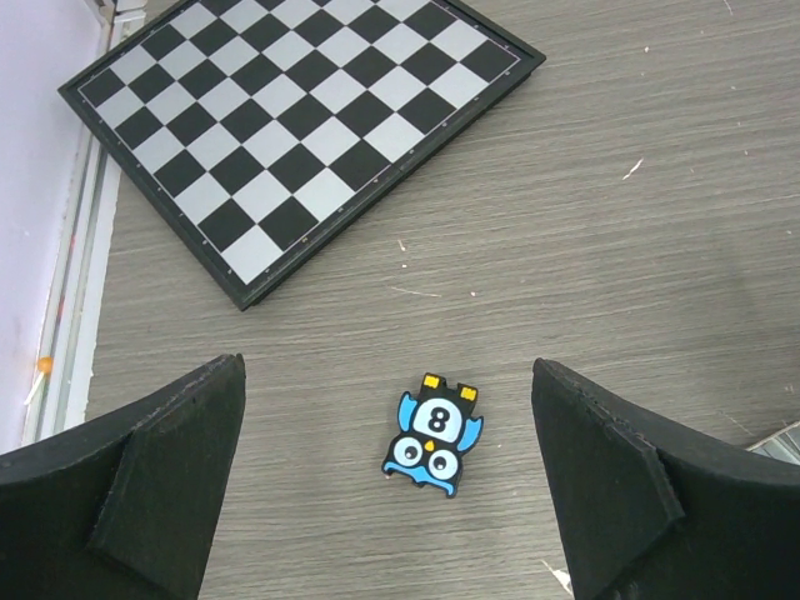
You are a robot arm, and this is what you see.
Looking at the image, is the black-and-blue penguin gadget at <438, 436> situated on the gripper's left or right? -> Right.
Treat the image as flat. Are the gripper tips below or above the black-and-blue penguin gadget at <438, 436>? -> Above.
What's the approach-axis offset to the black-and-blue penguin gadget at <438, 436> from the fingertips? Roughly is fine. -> 7 cm.
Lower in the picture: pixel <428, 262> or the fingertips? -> The fingertips.
